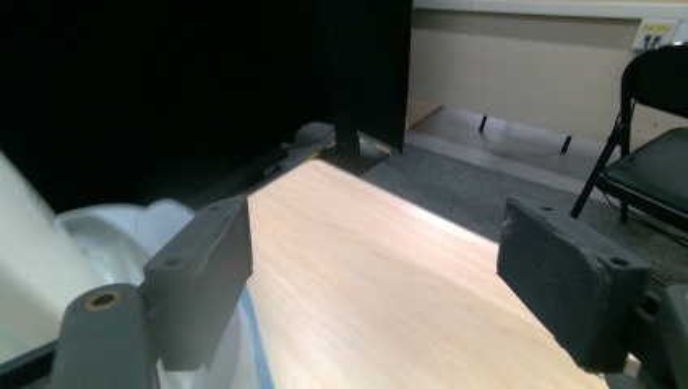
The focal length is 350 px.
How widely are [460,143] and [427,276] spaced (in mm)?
1628

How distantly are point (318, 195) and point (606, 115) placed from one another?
1.279 meters

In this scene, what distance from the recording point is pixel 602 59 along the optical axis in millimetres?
1223

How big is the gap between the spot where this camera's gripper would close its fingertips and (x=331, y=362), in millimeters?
315

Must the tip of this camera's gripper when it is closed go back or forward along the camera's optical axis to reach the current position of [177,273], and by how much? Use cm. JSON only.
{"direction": "back", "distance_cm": 4.8}

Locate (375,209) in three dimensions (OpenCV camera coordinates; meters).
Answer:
(0.051, 0.025, 0.560)

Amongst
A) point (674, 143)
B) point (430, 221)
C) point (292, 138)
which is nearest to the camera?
point (430, 221)

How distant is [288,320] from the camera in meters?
0.422

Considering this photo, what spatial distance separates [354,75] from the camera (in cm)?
143.7

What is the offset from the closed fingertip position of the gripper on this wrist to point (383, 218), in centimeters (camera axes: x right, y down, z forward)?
(5.3, 3.0, 42.9)

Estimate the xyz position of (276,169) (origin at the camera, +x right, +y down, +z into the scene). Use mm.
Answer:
(-348, -129, 1846)

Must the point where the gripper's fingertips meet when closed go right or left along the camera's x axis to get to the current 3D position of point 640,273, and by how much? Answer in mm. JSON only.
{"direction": "right", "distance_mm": 44}

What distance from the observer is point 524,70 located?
4.670 feet

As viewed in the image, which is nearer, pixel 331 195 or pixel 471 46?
pixel 331 195

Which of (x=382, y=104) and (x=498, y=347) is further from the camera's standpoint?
(x=382, y=104)

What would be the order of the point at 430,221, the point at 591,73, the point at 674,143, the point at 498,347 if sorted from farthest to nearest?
the point at 591,73, the point at 674,143, the point at 430,221, the point at 498,347

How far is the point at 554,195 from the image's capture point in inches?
59.49

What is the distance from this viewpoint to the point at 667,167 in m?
0.907

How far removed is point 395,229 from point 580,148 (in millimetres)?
1677

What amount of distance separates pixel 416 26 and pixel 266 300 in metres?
1.569

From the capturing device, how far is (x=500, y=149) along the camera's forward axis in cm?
183.0

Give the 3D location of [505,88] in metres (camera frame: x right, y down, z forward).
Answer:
(0.700, -0.457, 1.517)

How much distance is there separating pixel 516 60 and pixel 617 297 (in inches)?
63.31

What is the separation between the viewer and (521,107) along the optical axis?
1512 millimetres

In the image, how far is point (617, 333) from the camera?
66 millimetres

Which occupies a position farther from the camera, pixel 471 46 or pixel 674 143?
pixel 471 46

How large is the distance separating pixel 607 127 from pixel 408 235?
126.5 cm
